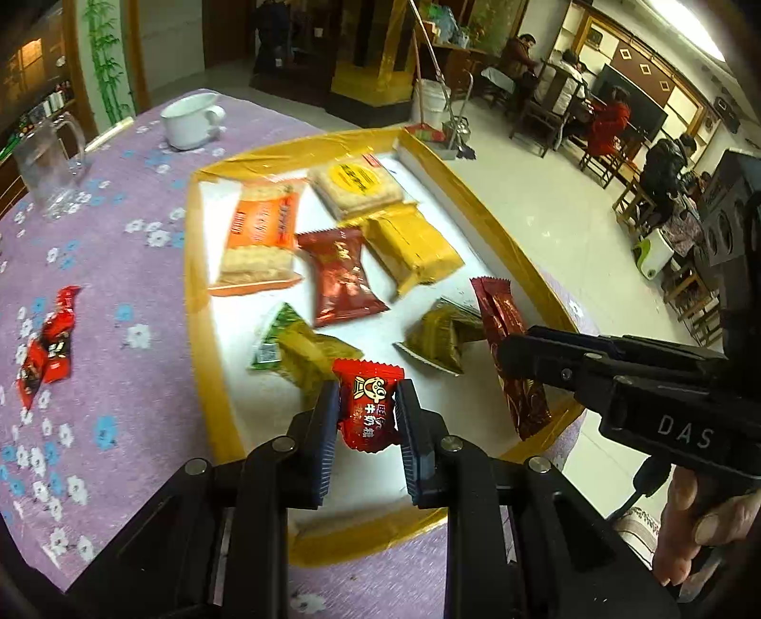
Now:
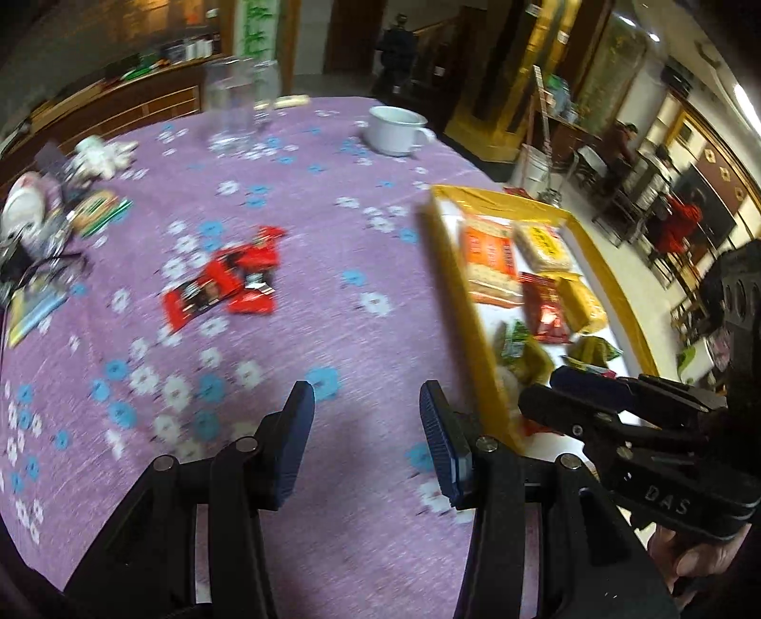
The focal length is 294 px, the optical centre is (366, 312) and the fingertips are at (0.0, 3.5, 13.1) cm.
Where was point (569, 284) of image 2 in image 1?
[380, 226]
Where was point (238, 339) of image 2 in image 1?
[57, 406]
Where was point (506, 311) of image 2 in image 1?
[284, 293]
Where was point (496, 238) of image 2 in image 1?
[274, 202]
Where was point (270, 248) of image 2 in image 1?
[69, 309]
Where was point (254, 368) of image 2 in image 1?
[67, 429]
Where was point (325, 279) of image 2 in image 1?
[105, 323]
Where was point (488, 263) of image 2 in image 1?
[251, 240]
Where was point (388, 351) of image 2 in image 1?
[148, 386]
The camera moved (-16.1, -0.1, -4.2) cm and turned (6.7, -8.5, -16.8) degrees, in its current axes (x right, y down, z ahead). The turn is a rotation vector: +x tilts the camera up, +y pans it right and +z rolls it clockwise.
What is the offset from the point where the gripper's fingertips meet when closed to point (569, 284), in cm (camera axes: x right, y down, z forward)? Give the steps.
In image 1: (380, 226)
Lens distortion: too large to triangulate
Depth by eye: about 25.9 cm
Right of the camera: about 21.7 cm
Down from the camera: about -2.9 cm
From the fingertips = (right, down, depth) - fingertips = (21.7, -2.9, 25.9) - (0.0, 3.5, 13.1) = (21.7, -6.4, 12.8) cm
If I closed now, would that point be between the fingertips? no
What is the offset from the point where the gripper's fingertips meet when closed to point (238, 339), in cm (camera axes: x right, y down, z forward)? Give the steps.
In image 1: (57, 406)
Lens distortion: too large to triangulate
Depth by eye: about 20.7 cm
Right of the camera: about -9.7 cm
Down from the camera: about 2.1 cm
From the fingertips = (right, down, depth) - fingertips = (-9.7, 2.1, 20.7) - (0.0, 3.5, 13.1) = (-9.7, -1.4, 7.6) cm
If I closed now, would that point be between the fingertips? no
